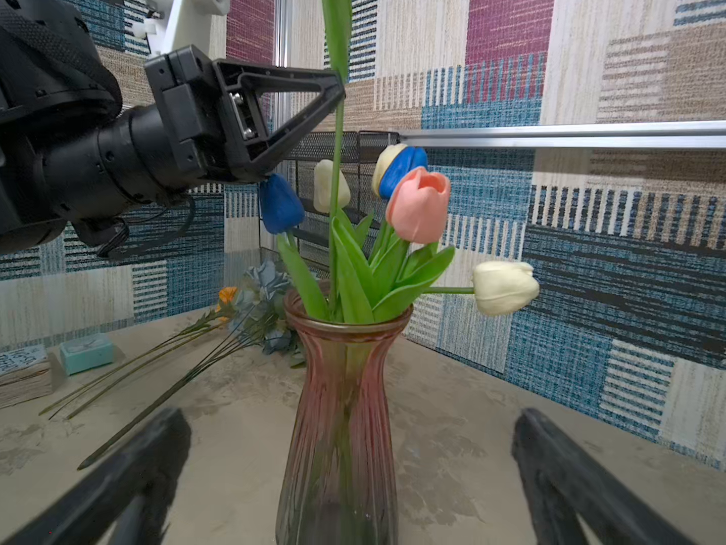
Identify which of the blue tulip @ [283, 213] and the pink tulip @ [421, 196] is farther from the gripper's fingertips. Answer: blue tulip
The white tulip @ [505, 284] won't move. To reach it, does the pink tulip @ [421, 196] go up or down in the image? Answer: down
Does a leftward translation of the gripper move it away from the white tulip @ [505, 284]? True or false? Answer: true
